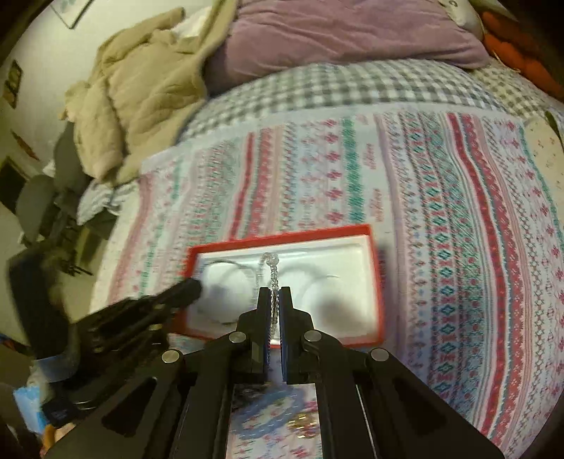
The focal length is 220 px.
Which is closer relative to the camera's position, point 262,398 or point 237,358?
point 237,358

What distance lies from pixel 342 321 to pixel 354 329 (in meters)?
0.013

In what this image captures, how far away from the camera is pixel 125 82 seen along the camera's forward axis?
0.521m

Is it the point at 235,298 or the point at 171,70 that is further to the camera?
the point at 171,70

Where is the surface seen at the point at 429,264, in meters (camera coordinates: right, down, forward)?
(0.160, 0.027, 0.185)

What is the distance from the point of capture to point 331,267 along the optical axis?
0.195 metres

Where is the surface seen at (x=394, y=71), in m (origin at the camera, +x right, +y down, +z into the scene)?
(0.246, -0.348, 0.299)

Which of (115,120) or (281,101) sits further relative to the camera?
(115,120)

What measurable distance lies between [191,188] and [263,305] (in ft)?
1.140

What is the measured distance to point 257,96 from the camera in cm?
39.3

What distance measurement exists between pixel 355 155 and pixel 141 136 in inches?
25.88

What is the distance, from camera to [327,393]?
5.2 cm

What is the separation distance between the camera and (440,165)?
0.718ft

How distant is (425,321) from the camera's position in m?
0.164

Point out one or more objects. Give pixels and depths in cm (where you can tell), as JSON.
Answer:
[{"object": "beige quilt", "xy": [140, 88], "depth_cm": 51.5}, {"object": "red box", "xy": [283, 239], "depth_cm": 20.8}, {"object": "patterned cloth", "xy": [458, 211], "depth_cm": 18.9}, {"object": "clear beaded bracelet", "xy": [272, 268]}]

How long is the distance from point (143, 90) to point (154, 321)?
78.7cm

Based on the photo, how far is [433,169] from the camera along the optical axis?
22.1 centimetres

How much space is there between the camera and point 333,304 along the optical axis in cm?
18.0
